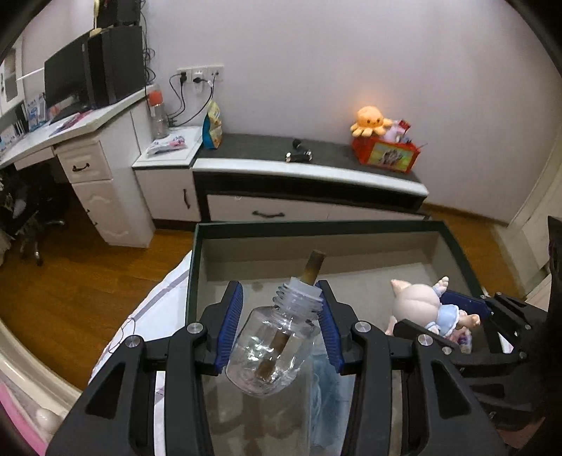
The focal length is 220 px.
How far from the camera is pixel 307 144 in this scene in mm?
1081

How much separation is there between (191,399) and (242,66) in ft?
3.810

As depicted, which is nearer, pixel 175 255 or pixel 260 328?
pixel 260 328

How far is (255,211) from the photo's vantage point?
1.041 metres

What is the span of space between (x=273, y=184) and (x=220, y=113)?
51.7 centimetres

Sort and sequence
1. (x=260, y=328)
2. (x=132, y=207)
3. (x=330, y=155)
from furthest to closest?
(x=330, y=155) → (x=132, y=207) → (x=260, y=328)

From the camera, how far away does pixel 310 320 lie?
10.5 cm

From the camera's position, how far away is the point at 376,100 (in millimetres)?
936

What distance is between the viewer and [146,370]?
5.5 cm

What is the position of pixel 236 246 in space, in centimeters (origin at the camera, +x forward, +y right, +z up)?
(19.3, -3.5, -1.4)

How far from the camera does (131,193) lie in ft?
2.753

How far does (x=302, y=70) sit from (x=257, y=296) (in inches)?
42.54

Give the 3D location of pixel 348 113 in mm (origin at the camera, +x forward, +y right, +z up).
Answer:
(1008, 397, 643)

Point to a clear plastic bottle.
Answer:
(270,347)

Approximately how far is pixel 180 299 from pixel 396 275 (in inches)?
9.20

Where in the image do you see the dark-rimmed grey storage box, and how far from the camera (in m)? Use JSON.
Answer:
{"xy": [316, 226], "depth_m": 0.193}

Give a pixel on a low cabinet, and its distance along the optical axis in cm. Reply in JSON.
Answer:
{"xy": [309, 172], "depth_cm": 89.8}

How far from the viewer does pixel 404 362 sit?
5.9 cm

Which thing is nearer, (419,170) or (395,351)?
(395,351)

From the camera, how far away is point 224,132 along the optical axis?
3.599 ft
